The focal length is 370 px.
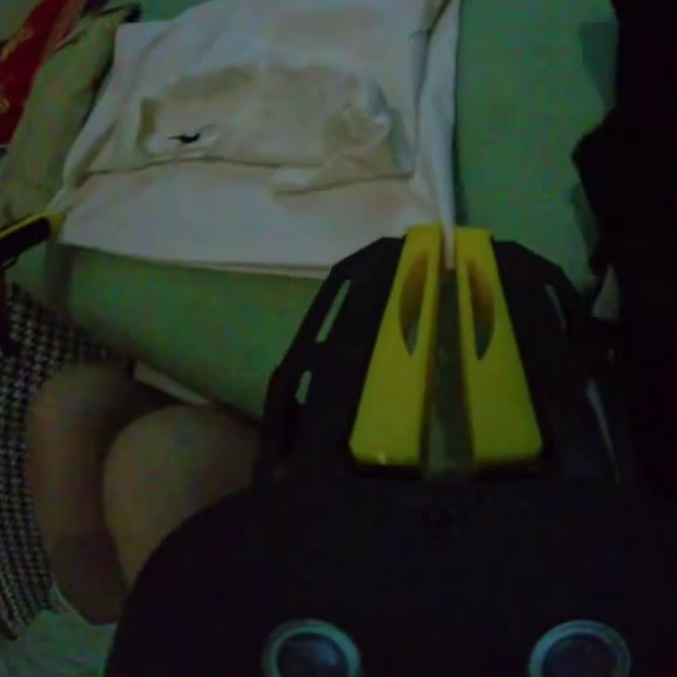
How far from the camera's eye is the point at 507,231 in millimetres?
275

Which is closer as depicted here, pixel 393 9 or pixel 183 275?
pixel 393 9

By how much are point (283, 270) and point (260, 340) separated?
80 mm

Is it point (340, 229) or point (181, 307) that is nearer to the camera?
point (340, 229)

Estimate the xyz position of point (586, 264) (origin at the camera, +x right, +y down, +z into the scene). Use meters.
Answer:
(0.194, -0.052, 0.244)

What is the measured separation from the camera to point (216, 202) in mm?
403

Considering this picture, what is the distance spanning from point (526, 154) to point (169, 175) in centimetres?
42.8

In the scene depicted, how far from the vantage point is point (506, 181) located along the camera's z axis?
27.5 centimetres

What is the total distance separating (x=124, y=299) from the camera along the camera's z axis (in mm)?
507

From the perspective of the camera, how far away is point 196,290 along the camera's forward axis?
43.4 centimetres

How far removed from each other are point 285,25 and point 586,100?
386 mm

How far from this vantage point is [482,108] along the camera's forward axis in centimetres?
28.4

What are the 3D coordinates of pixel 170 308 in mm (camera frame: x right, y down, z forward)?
(-210, -27, 458)

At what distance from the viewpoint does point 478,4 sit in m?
0.288

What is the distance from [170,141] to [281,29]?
20.2cm

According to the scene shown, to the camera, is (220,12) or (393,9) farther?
(220,12)

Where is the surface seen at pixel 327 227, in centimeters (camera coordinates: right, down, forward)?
(-1.3, -10.2, 34.3)

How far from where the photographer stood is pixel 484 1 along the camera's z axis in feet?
0.934

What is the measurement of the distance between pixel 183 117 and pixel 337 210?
277mm

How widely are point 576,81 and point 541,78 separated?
0.115 ft

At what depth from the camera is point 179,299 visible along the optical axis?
0.449 metres
